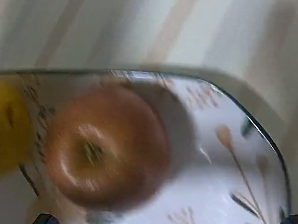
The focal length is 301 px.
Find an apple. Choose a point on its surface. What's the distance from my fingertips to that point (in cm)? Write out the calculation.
Where the fingertips would meet: pixel (170, 219), depth ≈ 12.9 cm
Apple: pixel (107, 146), depth ≈ 12.2 cm
Ahead = object depth − fingertip depth = 12.2 − 12.9 = -0.7 cm
Right of the fingertips ≈ -2.6 cm
Down from the fingertips ≈ -3.3 cm
Distance = √(ahead² + right² + down²) = √((-0.7)² + (-2.6)² + (-3.3)²) = 4.3 cm
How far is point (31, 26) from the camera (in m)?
0.210
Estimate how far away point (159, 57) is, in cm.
19.3
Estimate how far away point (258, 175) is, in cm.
15.8
